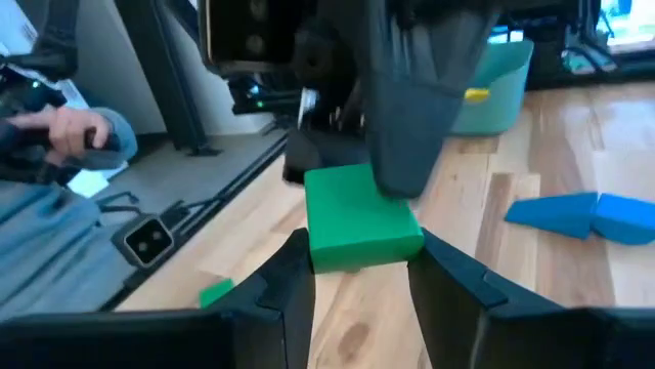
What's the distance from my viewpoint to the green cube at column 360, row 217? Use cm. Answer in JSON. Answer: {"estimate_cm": 9.3}
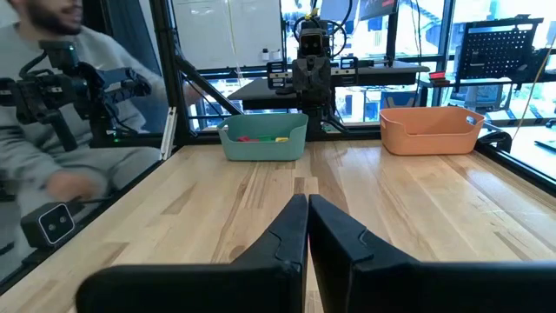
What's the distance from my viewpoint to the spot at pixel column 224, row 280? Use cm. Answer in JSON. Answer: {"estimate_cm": 3.6}
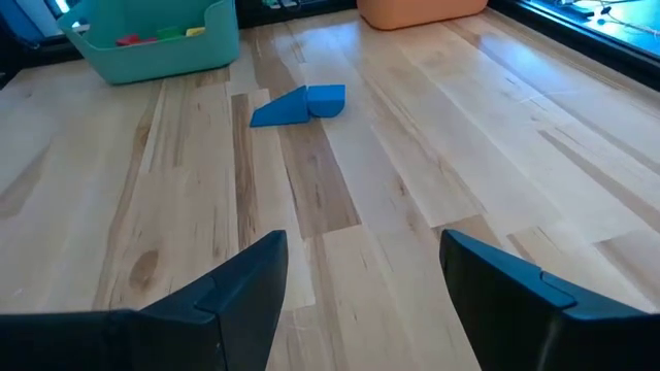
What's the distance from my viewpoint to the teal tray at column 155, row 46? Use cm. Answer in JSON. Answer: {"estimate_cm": 40.6}
